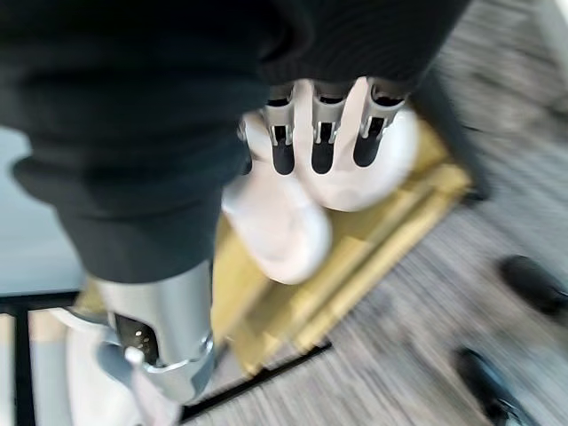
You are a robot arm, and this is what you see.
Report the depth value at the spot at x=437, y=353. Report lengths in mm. 568
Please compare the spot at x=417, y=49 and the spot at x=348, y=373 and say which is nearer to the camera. spot at x=417, y=49
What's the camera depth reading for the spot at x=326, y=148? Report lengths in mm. 167
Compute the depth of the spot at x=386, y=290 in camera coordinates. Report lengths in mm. 643
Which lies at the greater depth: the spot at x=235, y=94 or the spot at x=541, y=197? spot at x=541, y=197
